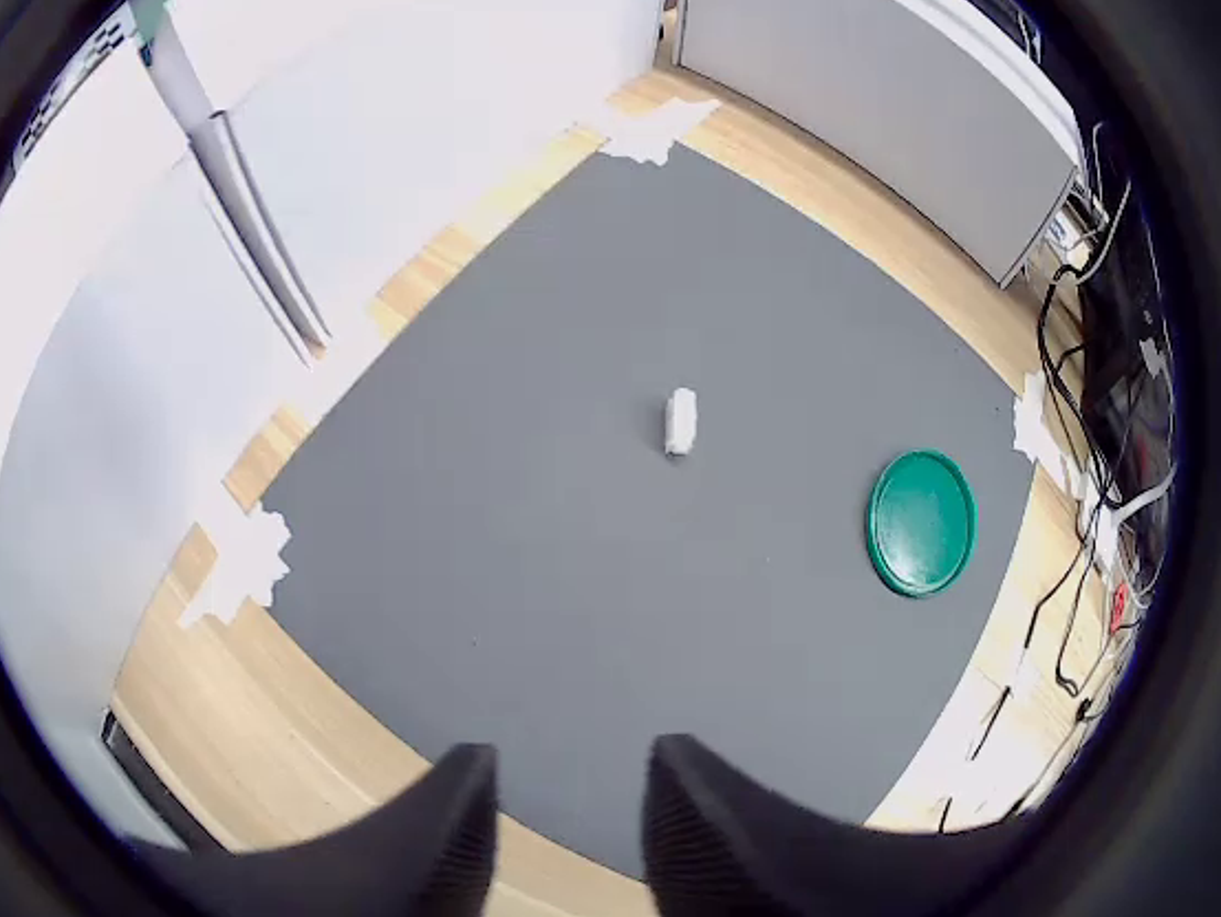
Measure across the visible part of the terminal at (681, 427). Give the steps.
True size ≈ 3.1 cm
Edges: (681, 389), (681, 455)
Apparent size = 455 - 389 = 66 px
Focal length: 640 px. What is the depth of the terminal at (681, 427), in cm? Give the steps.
Depth = focal length · true size / apparent size = 640 · 3.1 / 66 = 30.1 cm
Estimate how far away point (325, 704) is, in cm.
25.6
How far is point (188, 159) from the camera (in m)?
0.156
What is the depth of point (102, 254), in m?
0.140
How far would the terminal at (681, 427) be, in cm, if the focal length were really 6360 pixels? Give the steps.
Depth = focal length · true size / apparent size = 6360 · 3.1 / 66 = 298.7 cm
